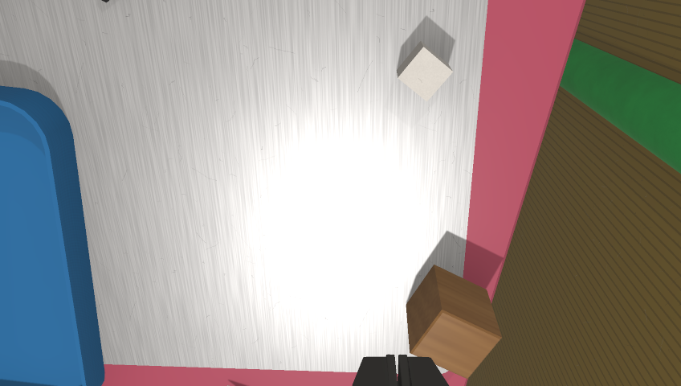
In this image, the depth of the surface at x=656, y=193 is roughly 613 mm.
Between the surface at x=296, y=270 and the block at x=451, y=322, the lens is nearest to the block at x=451, y=322.
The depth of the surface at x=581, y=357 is 733 mm.
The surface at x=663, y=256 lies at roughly 582 mm from the camera.
